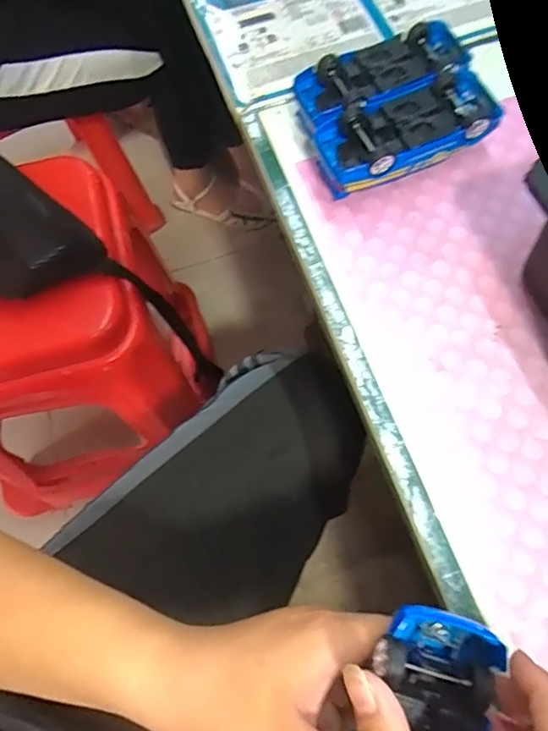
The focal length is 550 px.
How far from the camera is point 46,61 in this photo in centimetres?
83.6

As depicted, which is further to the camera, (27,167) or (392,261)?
(27,167)

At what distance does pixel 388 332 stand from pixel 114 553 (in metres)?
0.26

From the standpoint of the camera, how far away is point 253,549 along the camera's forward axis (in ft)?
1.45

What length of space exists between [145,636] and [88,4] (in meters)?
1.02

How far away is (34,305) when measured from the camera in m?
0.61

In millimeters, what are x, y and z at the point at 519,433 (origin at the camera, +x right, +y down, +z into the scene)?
(152, 42, 340)

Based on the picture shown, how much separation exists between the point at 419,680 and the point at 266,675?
0.231 feet

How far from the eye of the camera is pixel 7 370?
0.62 m

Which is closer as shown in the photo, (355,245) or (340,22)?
(355,245)

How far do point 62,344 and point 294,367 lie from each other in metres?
0.28

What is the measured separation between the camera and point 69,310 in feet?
2.00

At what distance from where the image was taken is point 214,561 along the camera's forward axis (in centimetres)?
42.3

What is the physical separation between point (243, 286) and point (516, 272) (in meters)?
0.89

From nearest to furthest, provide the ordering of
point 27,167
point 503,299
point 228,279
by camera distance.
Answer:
point 503,299 < point 27,167 < point 228,279

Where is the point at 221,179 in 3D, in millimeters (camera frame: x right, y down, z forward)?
(-118, -423, 1252)

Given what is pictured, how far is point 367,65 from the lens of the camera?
42.7 centimetres

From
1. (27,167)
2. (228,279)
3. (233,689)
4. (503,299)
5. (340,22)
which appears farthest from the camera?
(228,279)

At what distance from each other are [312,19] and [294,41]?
0.114 ft

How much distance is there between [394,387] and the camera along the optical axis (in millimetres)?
353

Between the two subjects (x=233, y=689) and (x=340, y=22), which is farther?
(x=340, y=22)

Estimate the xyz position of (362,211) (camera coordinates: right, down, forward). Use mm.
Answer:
(67, -117, 416)

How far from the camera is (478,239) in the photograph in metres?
0.41
